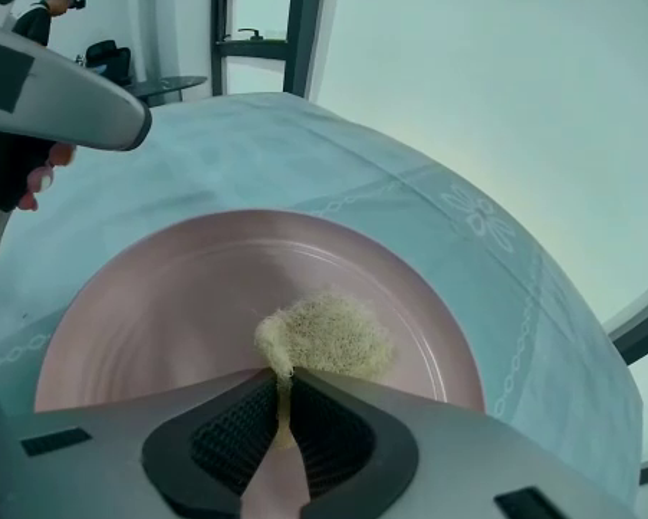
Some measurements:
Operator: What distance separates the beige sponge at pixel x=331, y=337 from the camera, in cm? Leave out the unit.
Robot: 13.0
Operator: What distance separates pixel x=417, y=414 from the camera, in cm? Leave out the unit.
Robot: 6.4
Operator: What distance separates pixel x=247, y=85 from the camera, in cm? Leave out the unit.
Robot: 114.0
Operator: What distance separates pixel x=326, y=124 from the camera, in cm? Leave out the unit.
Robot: 45.5
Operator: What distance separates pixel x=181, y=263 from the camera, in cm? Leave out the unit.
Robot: 13.8
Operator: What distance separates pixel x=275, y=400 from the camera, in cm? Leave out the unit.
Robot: 9.5
